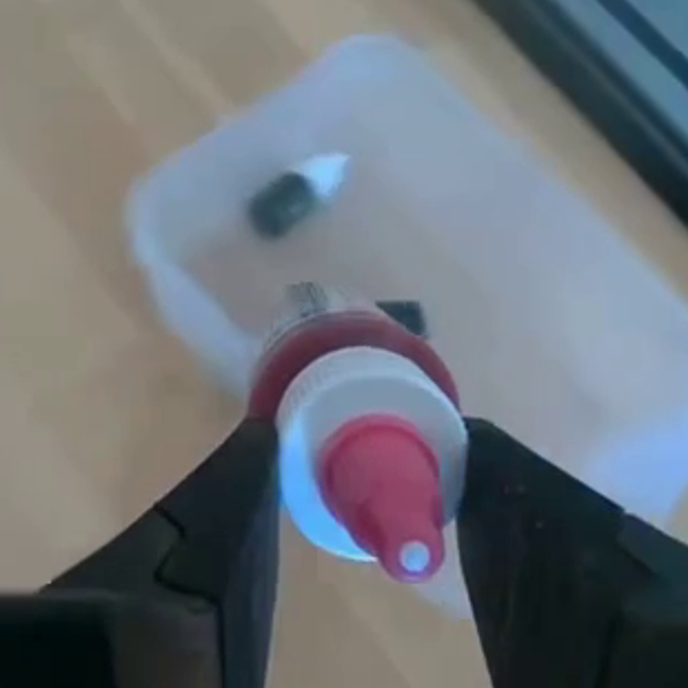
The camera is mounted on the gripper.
(1) distance from camera to the red nozzle near (380, 491) (cm)? Return JSON.
Solution: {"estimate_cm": 8.5}
(2) What gripper opening do I need for the red nozzle near (380, 491) (cm)? Return JSON.
Solution: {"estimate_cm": 1.4}
